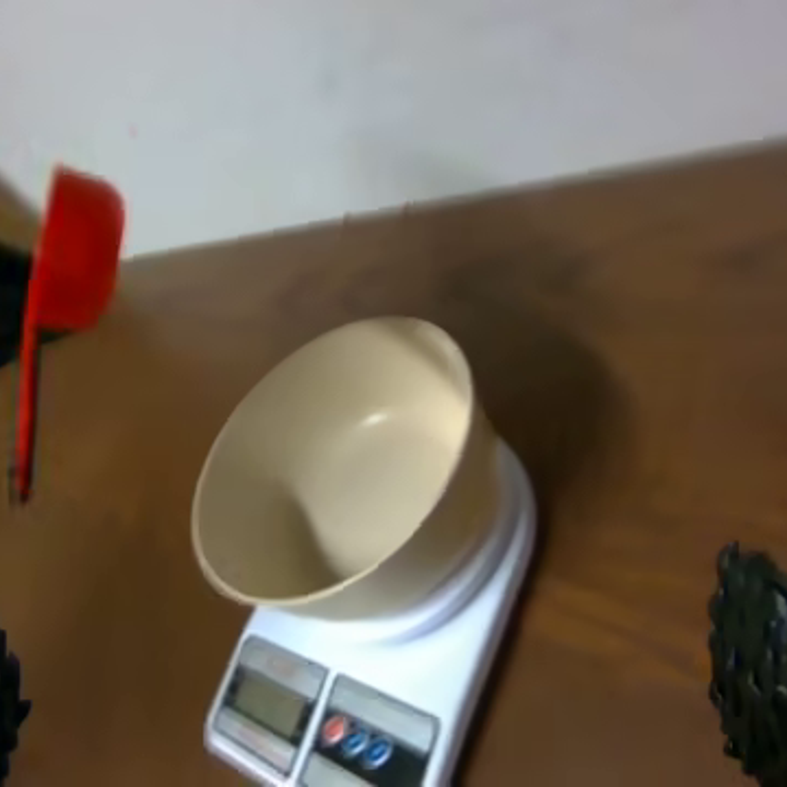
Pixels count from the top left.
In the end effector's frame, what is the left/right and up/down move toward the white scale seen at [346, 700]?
right 0.4 centimeters / down 21.9 centimeters

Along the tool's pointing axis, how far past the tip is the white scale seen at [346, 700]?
18.7 centimeters

